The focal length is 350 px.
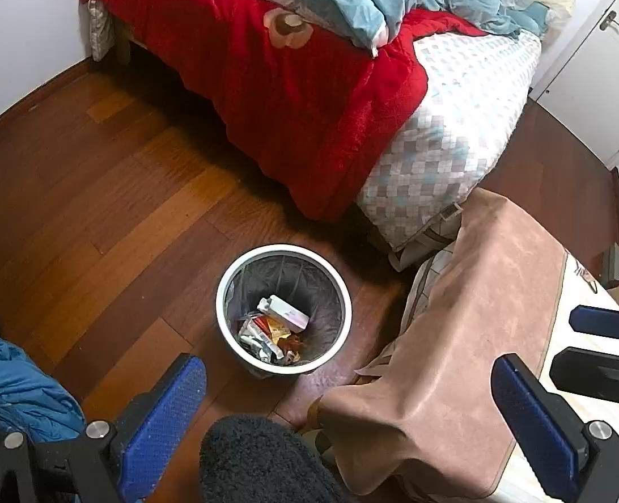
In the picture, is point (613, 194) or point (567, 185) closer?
point (567, 185)

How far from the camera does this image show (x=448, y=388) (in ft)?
1.393

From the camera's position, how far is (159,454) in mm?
75

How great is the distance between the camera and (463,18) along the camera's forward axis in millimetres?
1111

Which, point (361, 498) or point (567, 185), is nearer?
point (361, 498)

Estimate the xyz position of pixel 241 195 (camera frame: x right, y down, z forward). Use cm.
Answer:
(-20.5, -16.6, 102.6)

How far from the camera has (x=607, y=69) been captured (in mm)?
1485

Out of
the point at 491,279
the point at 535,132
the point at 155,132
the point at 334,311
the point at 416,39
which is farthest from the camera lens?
the point at 535,132

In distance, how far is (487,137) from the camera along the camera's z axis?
2.175 ft

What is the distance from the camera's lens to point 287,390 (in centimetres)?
79.0

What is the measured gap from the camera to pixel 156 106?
3.719 ft

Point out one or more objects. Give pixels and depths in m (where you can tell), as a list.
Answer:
- tan cloth (463, 335): 0.469 m
- white box (284, 313): 0.754 m
- bed (457, 136): 0.641 m
- white trash bin (230, 324)

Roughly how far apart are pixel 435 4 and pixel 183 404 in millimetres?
1504

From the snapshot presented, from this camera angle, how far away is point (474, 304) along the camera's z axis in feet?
1.641

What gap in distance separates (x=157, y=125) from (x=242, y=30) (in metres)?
0.526

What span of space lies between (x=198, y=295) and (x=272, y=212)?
0.330m

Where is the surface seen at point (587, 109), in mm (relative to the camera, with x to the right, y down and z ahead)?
(2017, -1072, 1798)

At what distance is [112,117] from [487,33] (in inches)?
62.82
